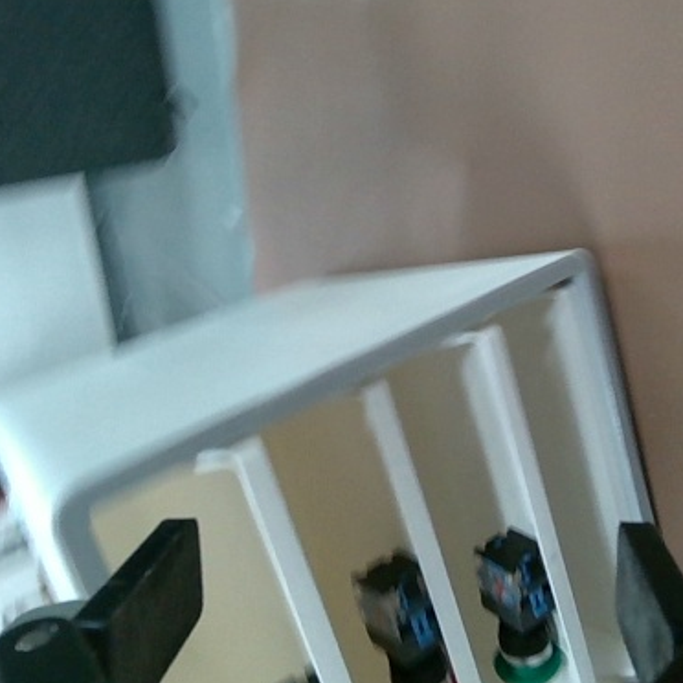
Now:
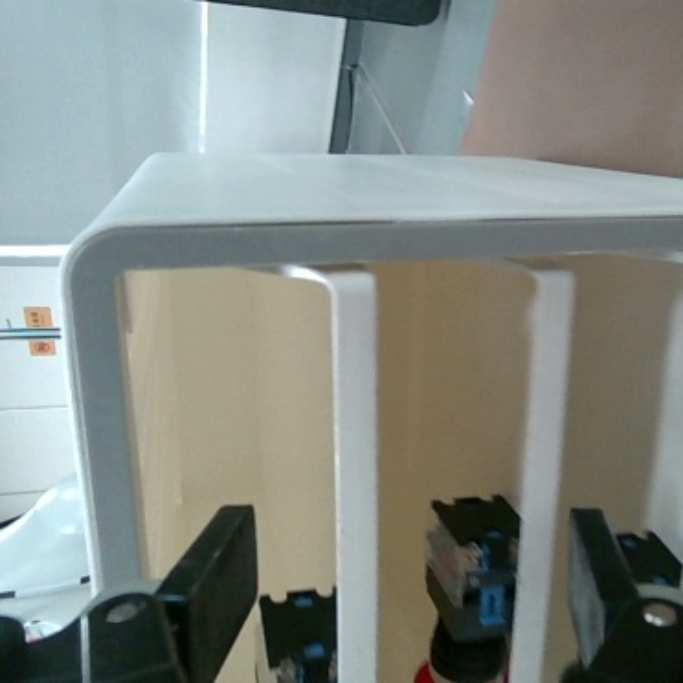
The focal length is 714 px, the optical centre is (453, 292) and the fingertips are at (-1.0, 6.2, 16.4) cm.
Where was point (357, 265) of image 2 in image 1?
[245, 434]
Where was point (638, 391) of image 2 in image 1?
[462, 435]
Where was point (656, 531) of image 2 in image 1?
[514, 524]
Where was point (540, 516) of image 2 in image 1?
[429, 549]
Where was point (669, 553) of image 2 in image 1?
[525, 535]
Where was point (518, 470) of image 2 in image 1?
[402, 525]
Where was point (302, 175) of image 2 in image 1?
[158, 374]
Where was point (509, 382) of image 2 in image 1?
[372, 467]
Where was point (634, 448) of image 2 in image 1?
[476, 474]
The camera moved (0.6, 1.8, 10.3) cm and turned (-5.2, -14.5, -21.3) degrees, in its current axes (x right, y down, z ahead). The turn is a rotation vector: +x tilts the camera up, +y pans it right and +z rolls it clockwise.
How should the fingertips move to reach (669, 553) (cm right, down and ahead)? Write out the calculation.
Match in image 1: (525, 535)
Lens distortion: small
With the camera's turn undone = (525, 535) rotated by (5.2, 14.5, 21.3) degrees = (622, 518)
Parallax in x = 622 − 669 = -47 px
Pixels from centre = 622 − 453 = 169 px
Depth = (focal length × move right − pixels from centre × move ahead) / parallax = (714 × 0.6 − 169 × 10.3) / (-47) = (428.4 − 1740.7) / (-47) = -1312.3 / (-47) = 27.9 cm
Right of the camera = (x − centre x) × depth / focal length = (669 − 453) × 27.9 / 714 = 8.4 cm
Down from the camera = (y − centre y) × depth / focal length = (553 − 292) × 27.9 / 714 = 10.2 cm
From the fingertips = (right, down, depth) − fingertips = (8.4, 10.2, 27.9) − (-1.0, 6.2, 16.4) = (9.4, 4.0, 11.5) cm
Between the fingers? no
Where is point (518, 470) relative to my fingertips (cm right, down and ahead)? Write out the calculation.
Match in image 1: (402, 525)
Lens distortion: small, but the point shifts too little to triangulate reliably
Depth ≈ 25.9 cm
Right of the camera = (x − centre x) × depth / focal length = (518 − 453) × 25.9 / 714 = 2.4 cm
Down from the camera = (y − centre y) × depth / focal length = (470 − 292) × 25.9 / 714 = 6.5 cm
From the fingertips = (right, down, depth) − fingertips = (2.4, 6.5, 25.9) − (-1.0, 6.2, 16.4) = (3.4, 0.3, 9.5) cm
Between the fingers? no
